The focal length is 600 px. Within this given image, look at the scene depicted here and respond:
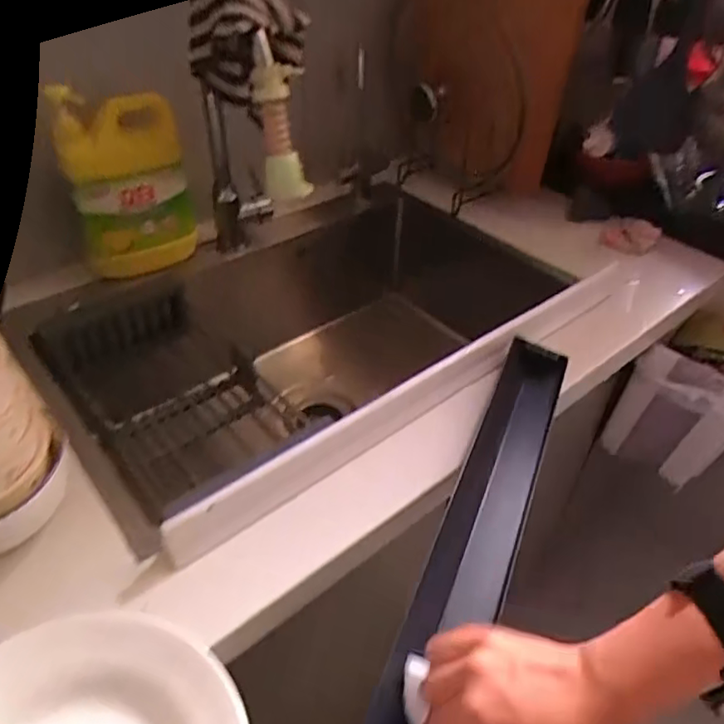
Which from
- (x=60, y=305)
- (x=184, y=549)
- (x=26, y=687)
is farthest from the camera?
(x=60, y=305)

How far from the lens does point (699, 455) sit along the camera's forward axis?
87.9 cm

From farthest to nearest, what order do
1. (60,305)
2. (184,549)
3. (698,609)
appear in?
(60,305)
(184,549)
(698,609)

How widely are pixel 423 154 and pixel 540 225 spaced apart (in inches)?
11.38

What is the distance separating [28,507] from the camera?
496 mm

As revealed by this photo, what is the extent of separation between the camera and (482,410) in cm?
70.7

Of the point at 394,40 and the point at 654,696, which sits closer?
the point at 654,696

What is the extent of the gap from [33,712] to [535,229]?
2.944 ft

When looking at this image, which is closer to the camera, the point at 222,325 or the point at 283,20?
the point at 283,20

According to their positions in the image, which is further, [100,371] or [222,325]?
[222,325]

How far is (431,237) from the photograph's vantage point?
42.15 inches

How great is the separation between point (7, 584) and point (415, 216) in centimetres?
77.7

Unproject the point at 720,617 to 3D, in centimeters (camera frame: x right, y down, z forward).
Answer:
(19.8, 14.1, 33.3)

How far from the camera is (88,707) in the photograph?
1.293ft

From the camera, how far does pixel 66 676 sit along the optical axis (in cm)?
40.1

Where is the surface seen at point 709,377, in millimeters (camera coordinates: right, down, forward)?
(454, 20, 788)

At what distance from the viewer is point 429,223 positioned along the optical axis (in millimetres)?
1028

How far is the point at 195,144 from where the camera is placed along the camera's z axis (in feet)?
2.568

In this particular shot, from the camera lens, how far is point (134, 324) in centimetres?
80.9

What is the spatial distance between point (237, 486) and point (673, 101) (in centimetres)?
82.4

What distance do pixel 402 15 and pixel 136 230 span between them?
0.426 meters

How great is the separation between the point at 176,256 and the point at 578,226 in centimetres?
62.7

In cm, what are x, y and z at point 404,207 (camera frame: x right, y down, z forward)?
(7.1, -25.7, 100.0)
